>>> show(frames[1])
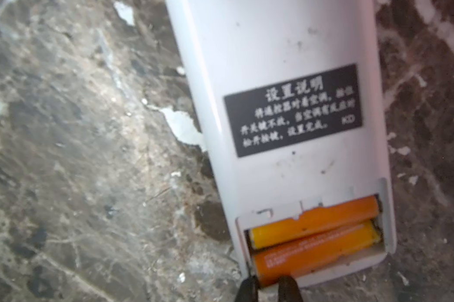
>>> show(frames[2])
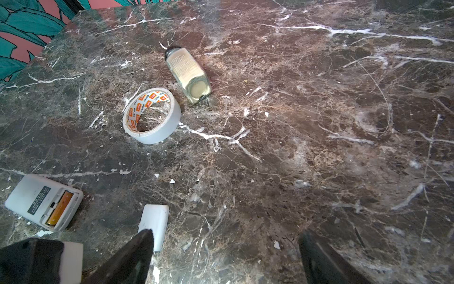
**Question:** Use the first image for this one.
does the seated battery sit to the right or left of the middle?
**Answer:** Right

